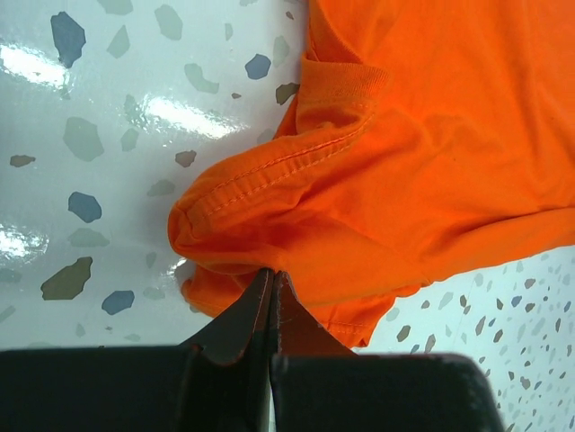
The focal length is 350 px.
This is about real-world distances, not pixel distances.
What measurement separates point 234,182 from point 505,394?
416 mm

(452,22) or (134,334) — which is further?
(452,22)

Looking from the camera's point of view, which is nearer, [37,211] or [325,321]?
[37,211]

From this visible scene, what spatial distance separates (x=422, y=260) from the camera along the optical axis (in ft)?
0.89

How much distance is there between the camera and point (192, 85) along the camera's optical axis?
0.580 ft

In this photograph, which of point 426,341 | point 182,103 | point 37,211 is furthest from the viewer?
point 426,341

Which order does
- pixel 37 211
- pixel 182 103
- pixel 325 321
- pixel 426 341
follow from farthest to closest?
pixel 426 341
pixel 325 321
pixel 182 103
pixel 37 211

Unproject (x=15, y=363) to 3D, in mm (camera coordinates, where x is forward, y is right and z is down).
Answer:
(32, -26, 13)

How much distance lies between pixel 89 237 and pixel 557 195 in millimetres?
414

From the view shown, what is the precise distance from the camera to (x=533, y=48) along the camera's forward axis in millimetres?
292

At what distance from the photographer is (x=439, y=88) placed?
255mm

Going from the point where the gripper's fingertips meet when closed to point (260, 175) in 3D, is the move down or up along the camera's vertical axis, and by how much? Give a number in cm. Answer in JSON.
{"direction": "up", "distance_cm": 4.5}

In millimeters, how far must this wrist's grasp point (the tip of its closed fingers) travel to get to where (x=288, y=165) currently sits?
56

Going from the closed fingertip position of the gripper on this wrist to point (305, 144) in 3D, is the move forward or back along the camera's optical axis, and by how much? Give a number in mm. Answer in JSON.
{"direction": "forward", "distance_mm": 27}

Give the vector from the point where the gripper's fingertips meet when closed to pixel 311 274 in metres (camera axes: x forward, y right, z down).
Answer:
(0.059, 0.019, 0.008)

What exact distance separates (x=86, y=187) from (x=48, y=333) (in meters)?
0.07

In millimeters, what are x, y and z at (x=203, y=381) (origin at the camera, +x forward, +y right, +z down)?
(41, -10, 19)

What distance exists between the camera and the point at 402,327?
0.944ft

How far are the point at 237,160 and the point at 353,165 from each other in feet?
0.29

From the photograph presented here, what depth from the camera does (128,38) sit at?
0.16m

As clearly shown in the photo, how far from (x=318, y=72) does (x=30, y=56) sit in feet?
0.43

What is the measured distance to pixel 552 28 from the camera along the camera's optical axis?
30.6 centimetres

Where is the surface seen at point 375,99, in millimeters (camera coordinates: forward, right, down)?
(185, 43, -63)

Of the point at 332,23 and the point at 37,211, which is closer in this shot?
the point at 37,211

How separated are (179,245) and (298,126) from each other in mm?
93

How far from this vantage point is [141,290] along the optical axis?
18.3 cm

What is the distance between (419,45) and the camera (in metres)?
0.24
